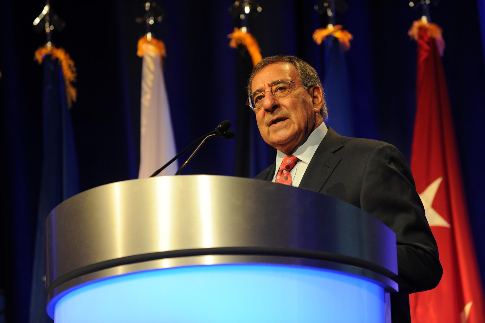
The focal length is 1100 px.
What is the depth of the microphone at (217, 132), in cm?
350.6
